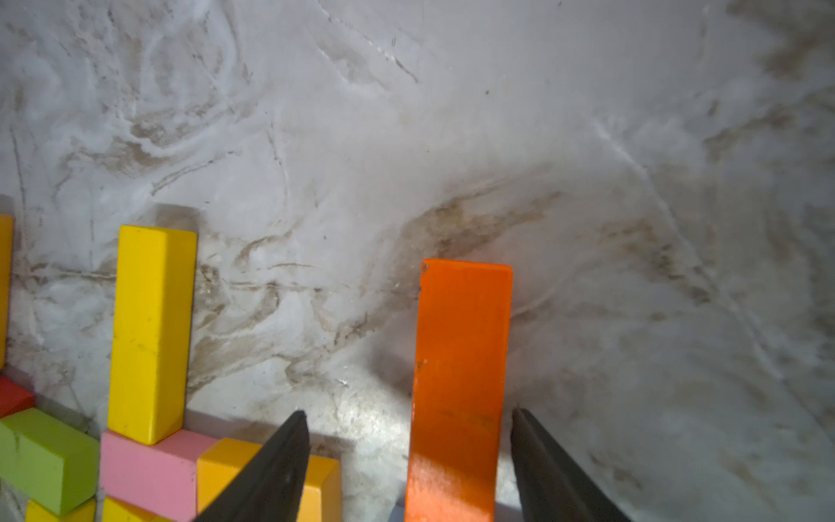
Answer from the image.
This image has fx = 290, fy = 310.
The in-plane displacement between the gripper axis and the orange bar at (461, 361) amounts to 2 cm right and 2 cm up.
